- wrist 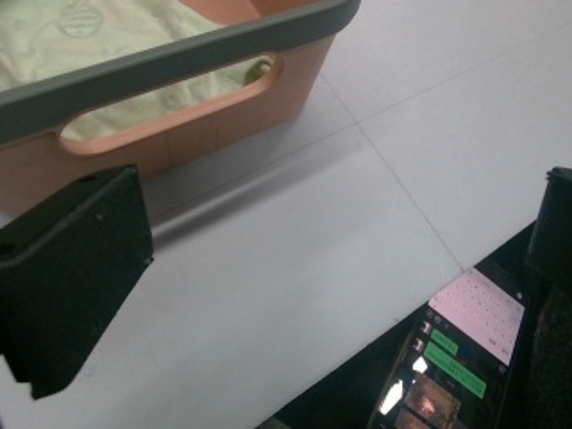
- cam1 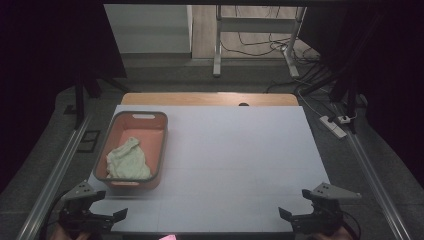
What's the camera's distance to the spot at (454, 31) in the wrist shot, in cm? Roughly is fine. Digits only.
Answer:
27
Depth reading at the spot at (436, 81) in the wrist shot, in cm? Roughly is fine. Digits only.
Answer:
25
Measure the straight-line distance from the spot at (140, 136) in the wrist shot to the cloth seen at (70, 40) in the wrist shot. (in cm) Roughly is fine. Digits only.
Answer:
8
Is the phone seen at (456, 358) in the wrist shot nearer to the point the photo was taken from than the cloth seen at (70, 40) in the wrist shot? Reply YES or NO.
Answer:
NO.
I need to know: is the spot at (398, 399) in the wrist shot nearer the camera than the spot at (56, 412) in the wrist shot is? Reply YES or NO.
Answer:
NO.
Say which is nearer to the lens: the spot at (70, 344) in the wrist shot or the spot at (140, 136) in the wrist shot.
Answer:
spot at (70, 344) in the wrist shot
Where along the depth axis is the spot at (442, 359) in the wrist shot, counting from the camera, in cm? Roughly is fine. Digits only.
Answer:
24
